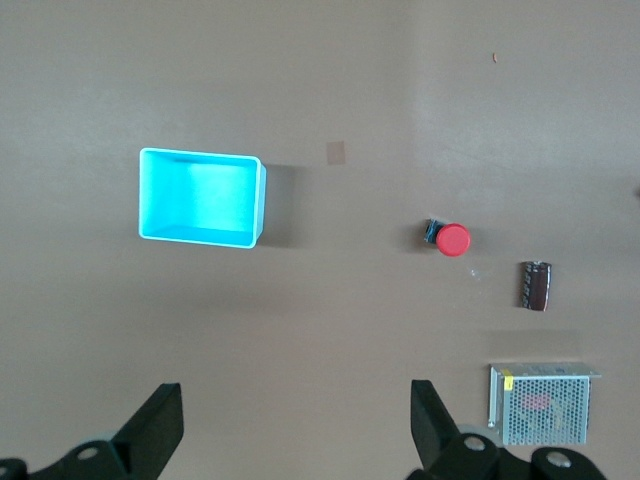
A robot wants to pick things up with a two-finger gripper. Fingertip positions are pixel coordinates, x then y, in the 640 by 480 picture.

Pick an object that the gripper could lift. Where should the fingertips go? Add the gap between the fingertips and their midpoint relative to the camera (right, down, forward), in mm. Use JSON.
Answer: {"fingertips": [[434, 258], [459, 215]], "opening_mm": 60, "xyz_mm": [151, -9, 472]}

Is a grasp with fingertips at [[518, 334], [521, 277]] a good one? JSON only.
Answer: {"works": false, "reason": "slips"}

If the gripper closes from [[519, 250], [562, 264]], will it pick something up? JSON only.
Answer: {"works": false, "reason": "slips"}

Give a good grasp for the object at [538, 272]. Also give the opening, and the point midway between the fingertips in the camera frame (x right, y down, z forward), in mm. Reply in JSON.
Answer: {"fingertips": [[516, 283], [551, 285]], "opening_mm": 46, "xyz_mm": [283, 54, 517]}

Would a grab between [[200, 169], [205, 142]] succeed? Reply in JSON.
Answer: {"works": true}

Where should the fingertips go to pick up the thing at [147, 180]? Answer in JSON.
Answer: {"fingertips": [[205, 247], [206, 227]]}

